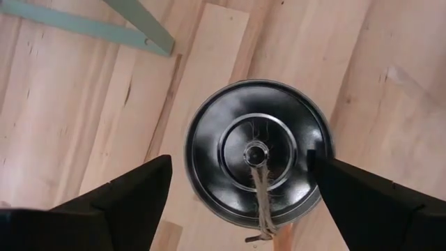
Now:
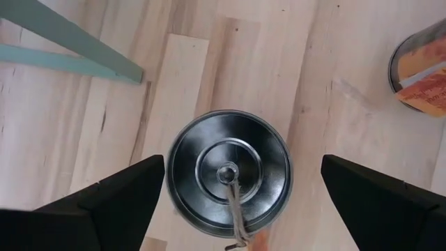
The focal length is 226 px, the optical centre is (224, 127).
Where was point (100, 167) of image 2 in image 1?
[121, 142]
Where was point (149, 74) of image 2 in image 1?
[180, 46]
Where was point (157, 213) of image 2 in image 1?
[176, 196]
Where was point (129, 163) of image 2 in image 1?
[151, 140]
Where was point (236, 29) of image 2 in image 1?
[282, 2]
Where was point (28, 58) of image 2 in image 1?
[57, 21]
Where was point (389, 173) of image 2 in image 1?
[445, 183]
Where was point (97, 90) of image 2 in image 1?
[124, 60]
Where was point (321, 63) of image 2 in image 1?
[377, 48]
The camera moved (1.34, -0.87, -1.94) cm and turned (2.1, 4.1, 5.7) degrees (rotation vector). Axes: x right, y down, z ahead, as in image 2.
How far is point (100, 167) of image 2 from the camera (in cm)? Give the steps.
Match in image 1: (121, 142)
Lens distortion: small
With the camera's turn undone = (121, 142) rotated by (-2.1, -4.1, -5.7) degrees = (103, 162)
Disparity in y = 162 - 167 = -5 px, too small to triangulate
Depth by eye ~ 22.7 cm
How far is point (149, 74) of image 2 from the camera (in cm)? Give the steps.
Match in image 1: (180, 46)
Lens distortion: small
With the camera's turn undone = (180, 46) rotated by (-2.1, -4.1, -5.7) degrees = (156, 59)
Disparity in y = 59 - 74 = -15 px
Pixels from centre = 59 - 127 = -68 px
Depth = (focal length * move down - pixels from centre * move ahead) / disparity = (226 * (-0.87) - (-68) * (-1.94)) / (-15) = (-196.62 - 131.92) / (-15) = -328.54 / (-15) = 21.9 cm
